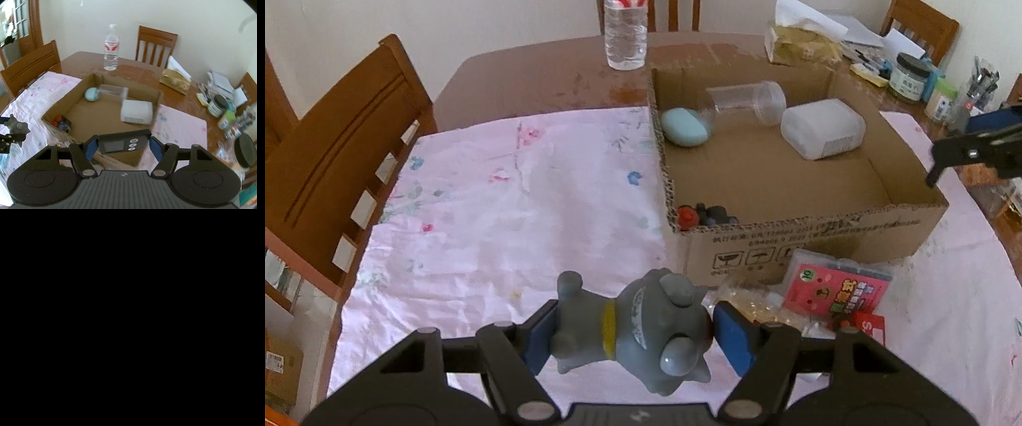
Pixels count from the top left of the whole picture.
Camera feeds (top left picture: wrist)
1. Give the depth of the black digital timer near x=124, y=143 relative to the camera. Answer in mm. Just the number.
128
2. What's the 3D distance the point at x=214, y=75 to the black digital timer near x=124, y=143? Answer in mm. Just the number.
1247
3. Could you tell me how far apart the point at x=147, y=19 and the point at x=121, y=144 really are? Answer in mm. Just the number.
1238
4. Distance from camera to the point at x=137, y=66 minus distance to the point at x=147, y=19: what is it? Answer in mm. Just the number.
-310
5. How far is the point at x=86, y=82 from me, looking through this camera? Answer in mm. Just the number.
380
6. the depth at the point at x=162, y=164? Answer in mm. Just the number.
64
